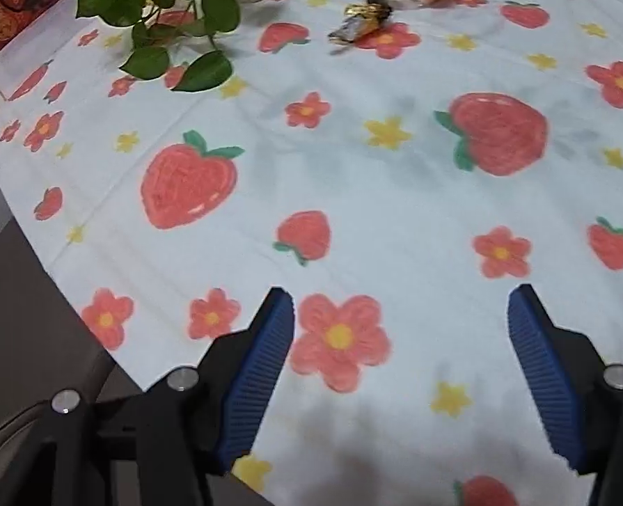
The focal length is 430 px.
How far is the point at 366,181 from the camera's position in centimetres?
26.6

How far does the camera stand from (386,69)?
0.31 meters

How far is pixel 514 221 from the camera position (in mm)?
231

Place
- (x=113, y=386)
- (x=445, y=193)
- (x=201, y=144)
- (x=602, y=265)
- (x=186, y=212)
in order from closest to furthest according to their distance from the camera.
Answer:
(x=602, y=265) → (x=445, y=193) → (x=186, y=212) → (x=201, y=144) → (x=113, y=386)

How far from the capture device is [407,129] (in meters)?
0.28

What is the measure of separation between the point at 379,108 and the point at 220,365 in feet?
0.81

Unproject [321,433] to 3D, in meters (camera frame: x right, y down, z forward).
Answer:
(0.001, 0.092, 0.203)

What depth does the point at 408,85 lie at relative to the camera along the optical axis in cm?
30.0

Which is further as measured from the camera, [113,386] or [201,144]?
[113,386]

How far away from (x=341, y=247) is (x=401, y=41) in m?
0.20

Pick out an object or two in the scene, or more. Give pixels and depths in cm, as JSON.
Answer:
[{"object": "tabletop", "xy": [537, 169], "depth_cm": 24.4}]

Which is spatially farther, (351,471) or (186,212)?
(186,212)

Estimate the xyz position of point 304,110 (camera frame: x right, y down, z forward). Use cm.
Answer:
(-0.7, -10.6, 30.7)

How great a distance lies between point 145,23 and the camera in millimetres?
392

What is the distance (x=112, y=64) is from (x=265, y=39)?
187mm

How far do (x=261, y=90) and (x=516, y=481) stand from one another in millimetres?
322

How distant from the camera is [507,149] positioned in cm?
25.5

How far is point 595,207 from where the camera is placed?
0.22m
